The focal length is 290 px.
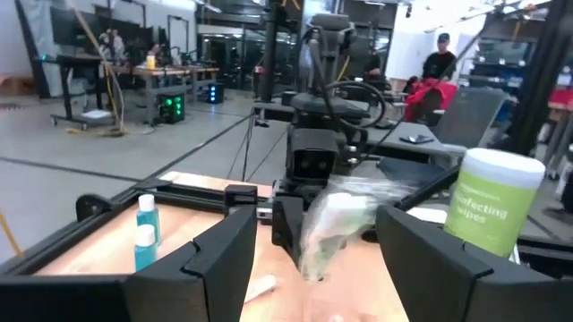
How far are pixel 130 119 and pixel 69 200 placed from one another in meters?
2.888

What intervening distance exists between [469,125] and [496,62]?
443.9cm

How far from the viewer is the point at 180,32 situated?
5615mm

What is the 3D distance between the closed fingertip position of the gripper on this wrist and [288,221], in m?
0.168

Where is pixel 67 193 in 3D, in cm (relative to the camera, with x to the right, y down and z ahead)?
(-185.5, 25.0, 240.5)

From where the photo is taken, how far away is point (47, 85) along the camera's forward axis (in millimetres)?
5029

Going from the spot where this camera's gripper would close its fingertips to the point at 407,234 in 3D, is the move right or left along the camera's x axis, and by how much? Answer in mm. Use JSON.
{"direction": "right", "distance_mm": 24}

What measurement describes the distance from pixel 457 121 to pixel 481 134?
1.034ft

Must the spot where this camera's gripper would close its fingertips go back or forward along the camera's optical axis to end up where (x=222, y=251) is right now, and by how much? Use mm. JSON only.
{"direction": "back", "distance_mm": 41}

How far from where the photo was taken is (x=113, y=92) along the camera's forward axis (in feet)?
14.657

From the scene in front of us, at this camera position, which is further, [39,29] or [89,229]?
[39,29]

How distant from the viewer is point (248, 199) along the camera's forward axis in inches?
11.76

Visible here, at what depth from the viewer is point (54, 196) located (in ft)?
7.711

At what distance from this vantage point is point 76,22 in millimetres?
3855

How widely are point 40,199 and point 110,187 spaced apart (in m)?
0.490

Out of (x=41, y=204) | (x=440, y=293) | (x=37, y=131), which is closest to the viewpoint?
(x=440, y=293)

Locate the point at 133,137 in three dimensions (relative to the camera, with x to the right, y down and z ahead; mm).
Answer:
(-2180, -373, 4055)

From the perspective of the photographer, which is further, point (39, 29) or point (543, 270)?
point (39, 29)

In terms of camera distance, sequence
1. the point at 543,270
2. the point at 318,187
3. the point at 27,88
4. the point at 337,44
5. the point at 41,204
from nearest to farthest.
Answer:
the point at 318,187, the point at 337,44, the point at 543,270, the point at 41,204, the point at 27,88

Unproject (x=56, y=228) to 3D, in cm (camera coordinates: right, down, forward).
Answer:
(-158.4, 44.2, 195.8)

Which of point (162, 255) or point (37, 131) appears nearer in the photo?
point (162, 255)

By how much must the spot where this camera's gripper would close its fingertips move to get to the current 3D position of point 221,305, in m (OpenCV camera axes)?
(-0.026, 0.015, -0.041)

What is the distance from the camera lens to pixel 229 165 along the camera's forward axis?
11.198 feet

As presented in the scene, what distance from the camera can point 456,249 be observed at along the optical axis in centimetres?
6.9

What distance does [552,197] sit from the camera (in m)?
3.423

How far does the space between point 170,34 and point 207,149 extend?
303.9 cm

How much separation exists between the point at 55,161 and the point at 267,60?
117.08 inches
